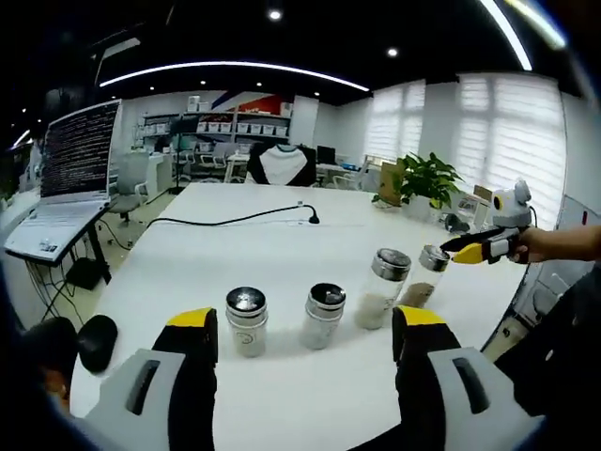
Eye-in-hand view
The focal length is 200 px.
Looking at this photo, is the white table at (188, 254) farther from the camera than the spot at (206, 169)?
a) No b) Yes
a)

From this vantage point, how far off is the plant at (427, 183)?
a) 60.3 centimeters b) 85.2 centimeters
b)

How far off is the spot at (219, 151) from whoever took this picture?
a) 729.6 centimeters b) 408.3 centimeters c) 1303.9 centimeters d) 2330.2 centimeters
b)

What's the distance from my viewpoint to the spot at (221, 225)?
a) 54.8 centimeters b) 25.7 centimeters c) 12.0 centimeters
a)

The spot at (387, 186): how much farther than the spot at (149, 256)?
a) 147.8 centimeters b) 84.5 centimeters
b)

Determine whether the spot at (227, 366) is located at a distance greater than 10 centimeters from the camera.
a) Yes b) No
a)

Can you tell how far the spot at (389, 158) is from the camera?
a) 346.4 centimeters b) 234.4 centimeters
a)

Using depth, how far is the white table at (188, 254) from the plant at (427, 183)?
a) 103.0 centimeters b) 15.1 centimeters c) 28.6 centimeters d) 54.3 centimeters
a)

